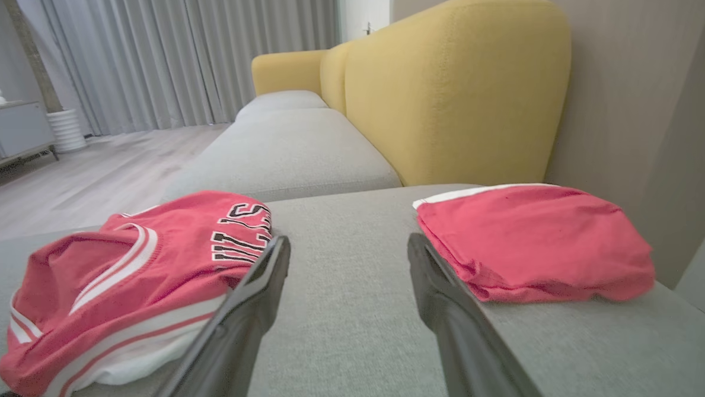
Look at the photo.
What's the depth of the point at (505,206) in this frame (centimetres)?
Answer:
Roughly 32.3 cm.
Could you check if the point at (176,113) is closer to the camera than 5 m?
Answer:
yep
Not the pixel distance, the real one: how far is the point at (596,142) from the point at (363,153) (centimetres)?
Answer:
Looks like 49.2 cm.
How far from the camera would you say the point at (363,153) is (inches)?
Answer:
It's 30.7 in away.
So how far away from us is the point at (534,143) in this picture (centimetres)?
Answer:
63.1 cm from the camera.
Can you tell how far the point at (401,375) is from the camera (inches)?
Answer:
It's roughly 7.5 in from the lens.
